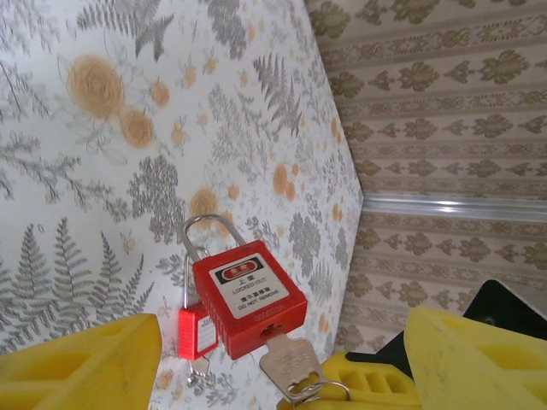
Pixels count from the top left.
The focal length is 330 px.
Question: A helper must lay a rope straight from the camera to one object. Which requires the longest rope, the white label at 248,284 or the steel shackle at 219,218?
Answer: the steel shackle

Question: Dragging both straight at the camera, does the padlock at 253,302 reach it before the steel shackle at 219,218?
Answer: yes

